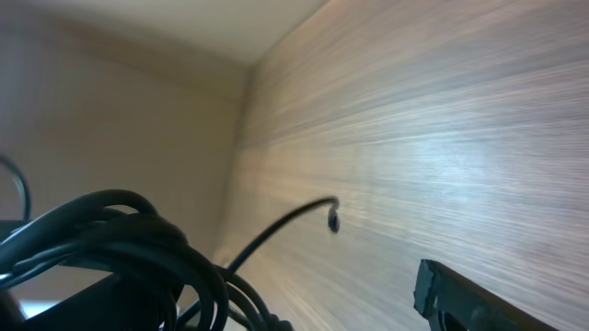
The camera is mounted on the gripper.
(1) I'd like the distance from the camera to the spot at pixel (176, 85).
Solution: Roughly 857 mm.
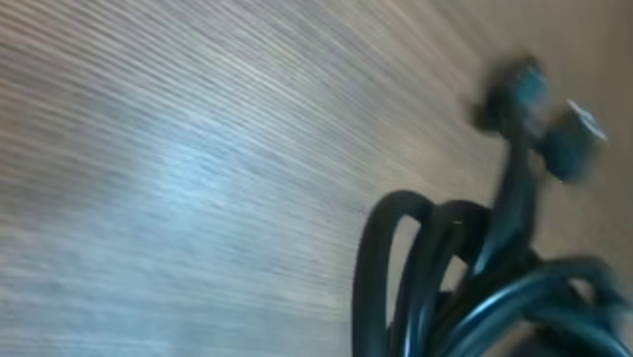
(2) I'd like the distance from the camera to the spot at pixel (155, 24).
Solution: Roughly 195 mm.
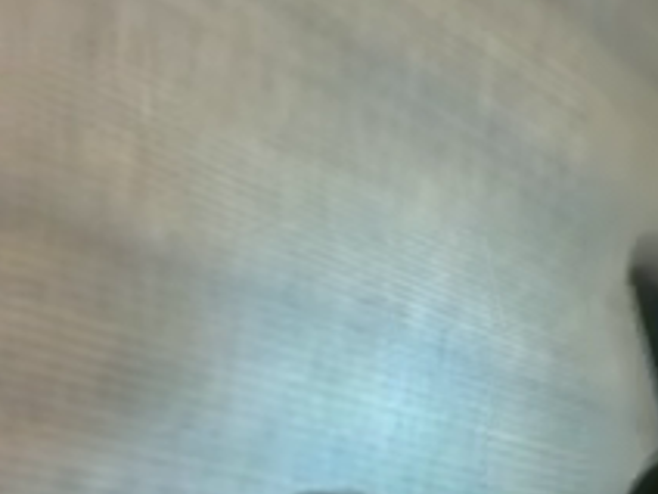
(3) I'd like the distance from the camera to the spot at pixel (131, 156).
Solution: Roughly 218 mm.
